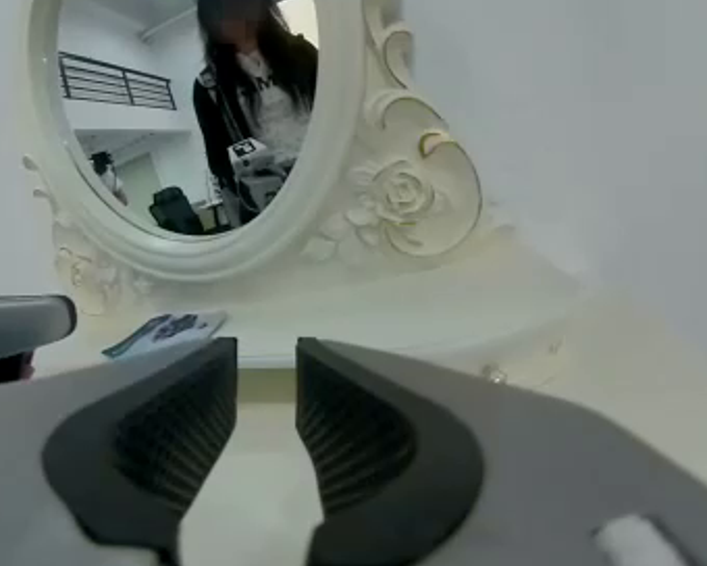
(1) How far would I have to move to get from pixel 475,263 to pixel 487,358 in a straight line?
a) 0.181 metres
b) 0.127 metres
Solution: b
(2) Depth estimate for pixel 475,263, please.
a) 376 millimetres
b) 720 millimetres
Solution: a
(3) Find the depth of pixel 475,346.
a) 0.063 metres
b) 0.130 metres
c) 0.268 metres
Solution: c
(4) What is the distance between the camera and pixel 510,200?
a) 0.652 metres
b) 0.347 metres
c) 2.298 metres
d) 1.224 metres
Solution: b
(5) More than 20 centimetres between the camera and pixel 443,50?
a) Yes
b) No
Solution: a
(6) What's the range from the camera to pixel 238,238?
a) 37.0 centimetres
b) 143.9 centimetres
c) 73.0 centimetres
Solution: a
